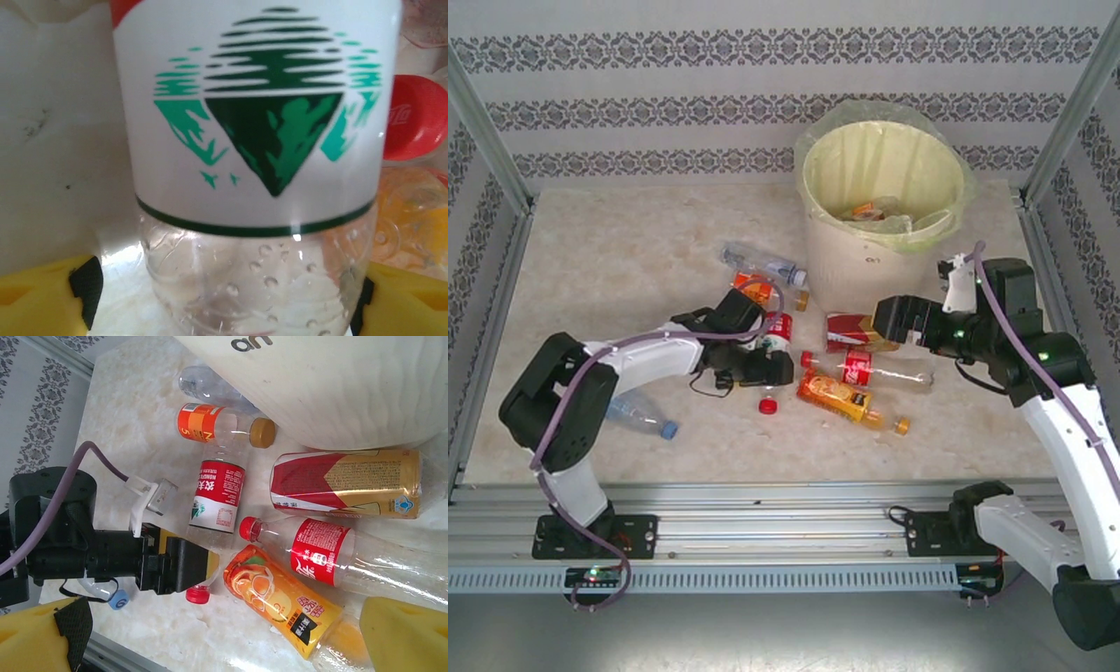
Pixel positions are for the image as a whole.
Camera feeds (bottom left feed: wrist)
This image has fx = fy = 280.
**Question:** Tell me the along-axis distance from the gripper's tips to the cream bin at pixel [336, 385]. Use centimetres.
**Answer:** 12.2 centimetres.

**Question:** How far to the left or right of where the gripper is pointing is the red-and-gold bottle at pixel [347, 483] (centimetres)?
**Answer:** 11.7 centimetres right or so.

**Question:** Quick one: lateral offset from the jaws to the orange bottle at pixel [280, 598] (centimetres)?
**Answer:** I'd say 5.7 centimetres right.

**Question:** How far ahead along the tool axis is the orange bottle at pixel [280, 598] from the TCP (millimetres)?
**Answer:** Approx. 142 millimetres.

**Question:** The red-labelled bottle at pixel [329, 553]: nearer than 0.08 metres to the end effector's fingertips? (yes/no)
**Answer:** no

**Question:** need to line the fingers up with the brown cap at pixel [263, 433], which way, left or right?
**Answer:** That's right.

